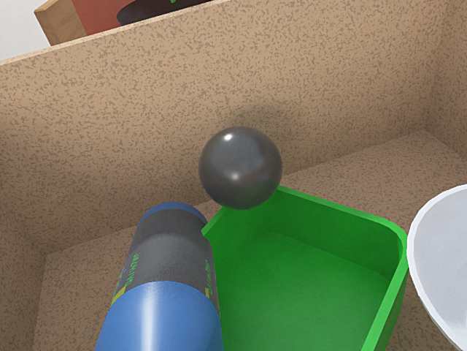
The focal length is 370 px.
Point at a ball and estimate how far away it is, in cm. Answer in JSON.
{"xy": [240, 167], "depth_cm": 22.3}
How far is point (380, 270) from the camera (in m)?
0.26
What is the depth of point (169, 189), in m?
0.33
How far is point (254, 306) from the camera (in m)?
0.26
